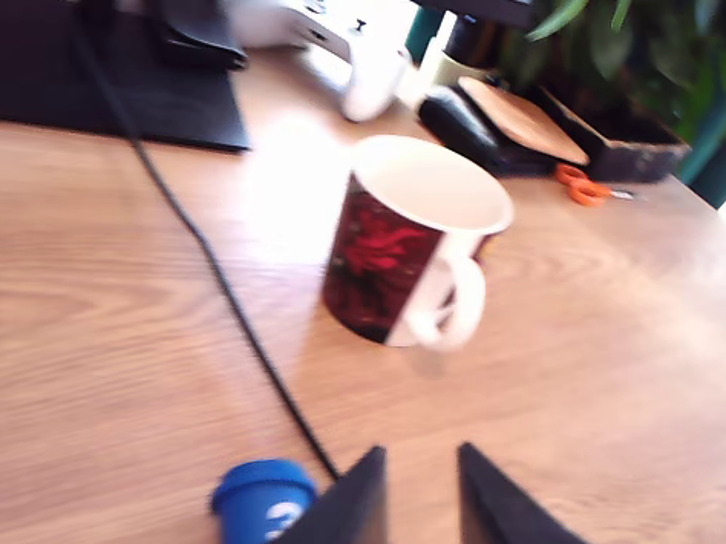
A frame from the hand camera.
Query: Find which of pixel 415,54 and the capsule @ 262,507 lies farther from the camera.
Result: Pixel 415,54
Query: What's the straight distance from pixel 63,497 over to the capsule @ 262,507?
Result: 73 millimetres
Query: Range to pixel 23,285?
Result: 314 millimetres
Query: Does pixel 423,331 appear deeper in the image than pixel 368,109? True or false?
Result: False
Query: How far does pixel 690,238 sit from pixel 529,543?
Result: 578 millimetres
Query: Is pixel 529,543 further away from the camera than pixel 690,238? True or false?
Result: False
